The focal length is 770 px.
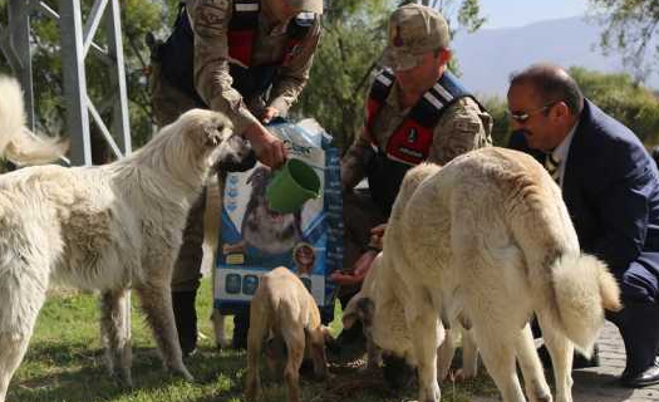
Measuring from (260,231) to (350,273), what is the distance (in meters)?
0.72

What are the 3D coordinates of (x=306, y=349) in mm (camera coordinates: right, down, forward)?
(-150, 973, 5057)

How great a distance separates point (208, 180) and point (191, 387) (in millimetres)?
1589

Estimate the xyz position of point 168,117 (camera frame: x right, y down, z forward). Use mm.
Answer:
(-1276, -663, 6018)

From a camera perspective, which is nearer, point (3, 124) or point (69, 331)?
point (3, 124)

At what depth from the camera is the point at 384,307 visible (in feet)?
14.7

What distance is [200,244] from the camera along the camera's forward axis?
6.05m

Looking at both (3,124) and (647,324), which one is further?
(647,324)

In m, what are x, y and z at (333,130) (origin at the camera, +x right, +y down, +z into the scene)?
(0.15, -2.94, 31.77)

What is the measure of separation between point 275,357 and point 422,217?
5.70 feet

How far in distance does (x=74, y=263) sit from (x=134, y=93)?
97.2 ft

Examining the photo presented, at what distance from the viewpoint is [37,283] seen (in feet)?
13.6

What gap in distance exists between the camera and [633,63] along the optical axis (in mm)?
33350

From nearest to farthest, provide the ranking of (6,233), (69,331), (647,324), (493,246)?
(493,246), (6,233), (647,324), (69,331)

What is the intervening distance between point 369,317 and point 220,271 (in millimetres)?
1404

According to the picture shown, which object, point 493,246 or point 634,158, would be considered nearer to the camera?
point 493,246

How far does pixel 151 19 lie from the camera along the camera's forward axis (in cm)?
3415

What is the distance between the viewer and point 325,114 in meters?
31.7

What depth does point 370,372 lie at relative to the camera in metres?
4.90

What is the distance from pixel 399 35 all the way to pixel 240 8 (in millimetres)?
1214

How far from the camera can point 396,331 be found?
4507mm

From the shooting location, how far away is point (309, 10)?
5.69m

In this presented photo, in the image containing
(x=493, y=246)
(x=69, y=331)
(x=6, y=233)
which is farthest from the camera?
(x=69, y=331)
